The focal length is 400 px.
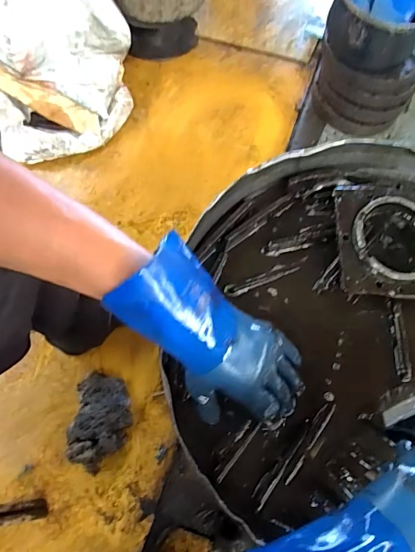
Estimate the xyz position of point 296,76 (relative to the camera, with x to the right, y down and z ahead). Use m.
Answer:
(0.275, -0.588, 1.286)

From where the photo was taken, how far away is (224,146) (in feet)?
3.932

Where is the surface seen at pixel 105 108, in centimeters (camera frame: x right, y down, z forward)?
(-27.0, -44.4, 120.9)

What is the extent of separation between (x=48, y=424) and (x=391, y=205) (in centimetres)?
76.0

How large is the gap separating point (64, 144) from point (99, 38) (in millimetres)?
297

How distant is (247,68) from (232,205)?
3.014ft

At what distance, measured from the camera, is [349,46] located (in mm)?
979

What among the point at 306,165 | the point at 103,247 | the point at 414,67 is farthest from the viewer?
the point at 414,67

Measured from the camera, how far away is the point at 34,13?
3.692 ft

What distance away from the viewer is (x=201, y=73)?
51.77 inches

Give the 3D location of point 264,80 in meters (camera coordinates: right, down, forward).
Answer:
(0.181, -0.577, 1.303)

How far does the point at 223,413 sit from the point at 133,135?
3.181 ft

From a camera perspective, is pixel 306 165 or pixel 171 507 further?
pixel 171 507

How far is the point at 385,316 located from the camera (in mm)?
517

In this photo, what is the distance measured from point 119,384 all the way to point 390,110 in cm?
95.6

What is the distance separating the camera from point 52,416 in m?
0.840

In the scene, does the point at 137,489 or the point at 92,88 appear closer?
the point at 137,489

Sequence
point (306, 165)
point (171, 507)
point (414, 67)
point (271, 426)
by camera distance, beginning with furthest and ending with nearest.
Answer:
point (414, 67) > point (171, 507) > point (306, 165) > point (271, 426)

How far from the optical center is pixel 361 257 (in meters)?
0.519

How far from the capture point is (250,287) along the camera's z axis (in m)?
0.549

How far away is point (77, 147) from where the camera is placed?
1179mm

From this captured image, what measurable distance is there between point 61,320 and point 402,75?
97.1cm

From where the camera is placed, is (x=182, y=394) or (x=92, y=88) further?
(x=92, y=88)
